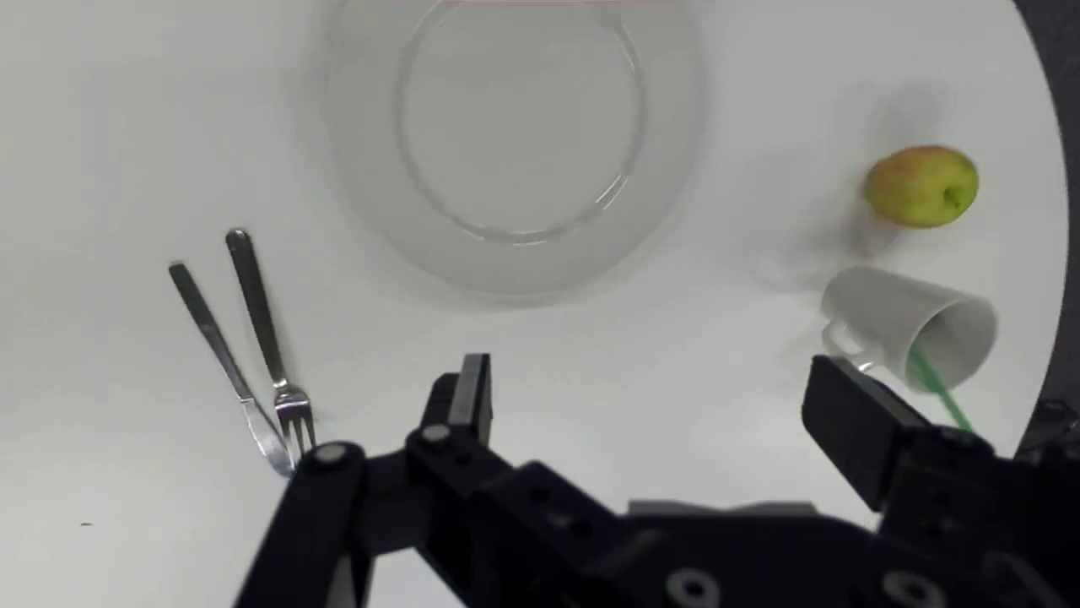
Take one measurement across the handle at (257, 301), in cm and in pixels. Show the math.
Actual size ≈ 12.2 cm
Edge pixels: (235, 228), (284, 385)
Size in pixels = √((284 − 235)² + (385 − 228)²) = 164 px
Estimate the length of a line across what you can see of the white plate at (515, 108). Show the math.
Actual size ≈ 25.7 cm
Edge pixels: (335, 146), (695, 148)
Size in pixels = √((695 − 335)² + (148 − 146)²) = 360 px
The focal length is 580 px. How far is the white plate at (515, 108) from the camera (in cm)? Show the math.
Depth = focal length × actual size / size in pixels = 580 × 25.7 / 360 = 41.4 cm
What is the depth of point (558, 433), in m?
0.521
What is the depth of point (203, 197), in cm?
37.6
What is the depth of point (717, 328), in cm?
52.2
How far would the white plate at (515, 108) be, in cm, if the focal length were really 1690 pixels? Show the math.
Depth = focal length × actual size / size in pixels = 1690 × 25.7 / 360 = 120.6 cm
